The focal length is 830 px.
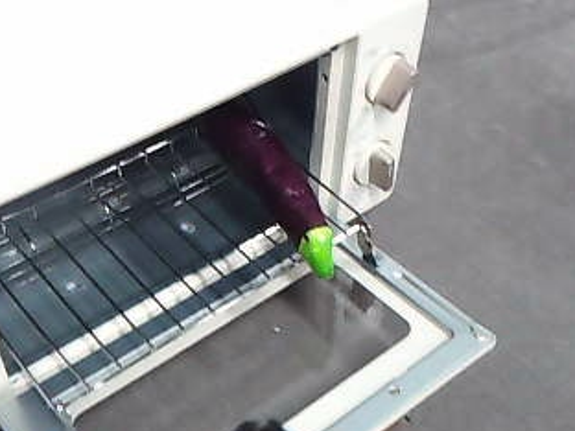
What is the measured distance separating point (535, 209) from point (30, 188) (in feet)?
1.487

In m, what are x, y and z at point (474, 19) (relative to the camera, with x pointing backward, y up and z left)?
(-0.937, 0.212, -0.202)

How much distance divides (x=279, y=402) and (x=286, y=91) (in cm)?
22.3

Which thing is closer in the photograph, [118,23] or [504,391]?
[118,23]

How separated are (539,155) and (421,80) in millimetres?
147

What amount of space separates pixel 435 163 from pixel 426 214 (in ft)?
0.227

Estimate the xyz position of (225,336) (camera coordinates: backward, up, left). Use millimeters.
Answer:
(-609, -89, 45)

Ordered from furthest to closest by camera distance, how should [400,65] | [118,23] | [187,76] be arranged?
[400,65], [118,23], [187,76]

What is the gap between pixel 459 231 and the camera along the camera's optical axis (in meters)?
0.699

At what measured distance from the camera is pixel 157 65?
0.492 m

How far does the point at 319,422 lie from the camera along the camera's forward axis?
1.665 ft

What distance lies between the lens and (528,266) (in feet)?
2.212

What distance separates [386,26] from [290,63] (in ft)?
0.267

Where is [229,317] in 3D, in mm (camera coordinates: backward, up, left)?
(-576, -71, 40)

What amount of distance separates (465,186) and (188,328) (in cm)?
30.2

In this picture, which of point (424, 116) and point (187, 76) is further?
point (424, 116)

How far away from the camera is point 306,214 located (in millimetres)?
552

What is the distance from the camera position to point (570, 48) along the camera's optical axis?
0.903 m

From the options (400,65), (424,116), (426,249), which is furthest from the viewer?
(424,116)

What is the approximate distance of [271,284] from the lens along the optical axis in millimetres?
597

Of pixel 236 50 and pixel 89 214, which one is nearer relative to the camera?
pixel 236 50

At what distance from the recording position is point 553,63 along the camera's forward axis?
34.73 inches

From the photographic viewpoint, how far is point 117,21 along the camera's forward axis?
20.69 inches
